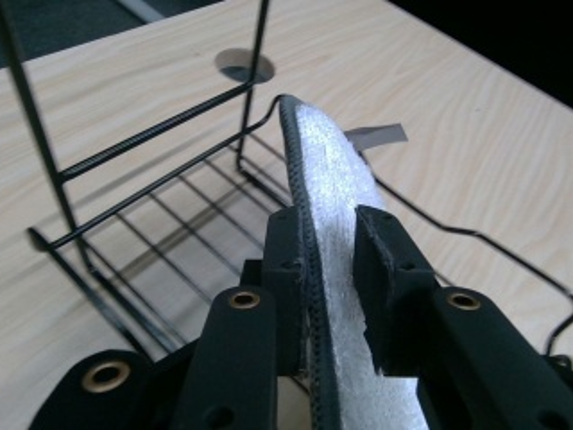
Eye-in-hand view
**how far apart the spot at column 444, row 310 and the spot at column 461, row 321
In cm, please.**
Approximately 0.4cm.

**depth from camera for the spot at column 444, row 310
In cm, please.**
Approximately 6.6cm.

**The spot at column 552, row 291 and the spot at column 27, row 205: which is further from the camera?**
The spot at column 552, row 291.

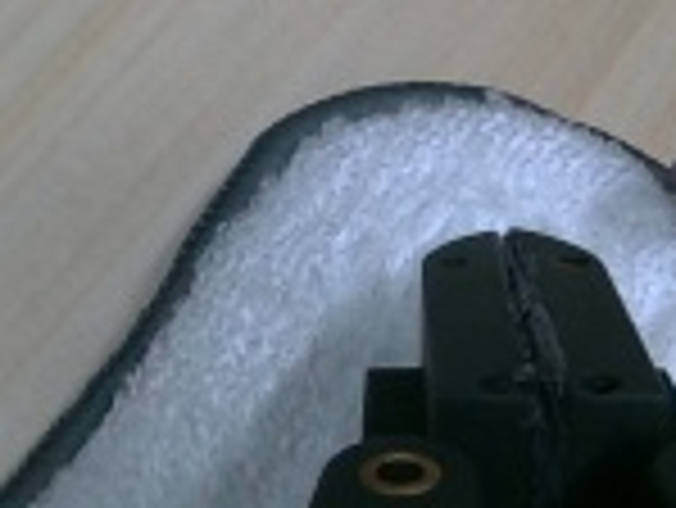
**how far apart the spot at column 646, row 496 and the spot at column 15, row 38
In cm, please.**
Approximately 11.9cm.

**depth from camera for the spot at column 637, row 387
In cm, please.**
Approximately 7.7cm.

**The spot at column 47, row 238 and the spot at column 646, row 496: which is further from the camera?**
The spot at column 47, row 238.

